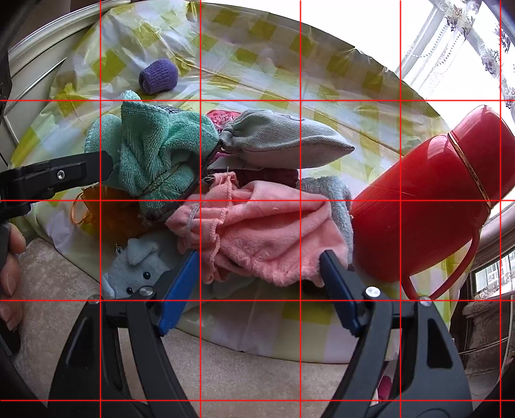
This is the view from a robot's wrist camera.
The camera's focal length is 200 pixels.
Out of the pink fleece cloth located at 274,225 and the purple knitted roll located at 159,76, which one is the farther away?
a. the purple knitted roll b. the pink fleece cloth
a.
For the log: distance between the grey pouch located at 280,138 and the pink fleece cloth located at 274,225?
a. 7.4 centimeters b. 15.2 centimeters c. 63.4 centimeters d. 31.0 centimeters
a.
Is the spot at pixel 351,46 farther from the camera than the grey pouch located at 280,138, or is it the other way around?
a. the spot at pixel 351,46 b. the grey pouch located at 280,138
a.
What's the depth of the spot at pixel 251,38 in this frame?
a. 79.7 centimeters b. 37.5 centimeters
b.
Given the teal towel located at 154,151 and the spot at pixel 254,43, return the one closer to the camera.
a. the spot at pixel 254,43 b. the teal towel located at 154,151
b.
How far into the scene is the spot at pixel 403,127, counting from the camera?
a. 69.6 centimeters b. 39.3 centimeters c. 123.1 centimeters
b.
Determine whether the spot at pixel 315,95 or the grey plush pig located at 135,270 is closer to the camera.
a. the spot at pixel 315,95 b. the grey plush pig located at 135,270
b.
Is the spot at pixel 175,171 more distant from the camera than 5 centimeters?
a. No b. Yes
b.
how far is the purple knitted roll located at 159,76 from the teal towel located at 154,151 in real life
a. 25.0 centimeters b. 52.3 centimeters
a.
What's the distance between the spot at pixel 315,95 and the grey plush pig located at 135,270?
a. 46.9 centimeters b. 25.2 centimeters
a.
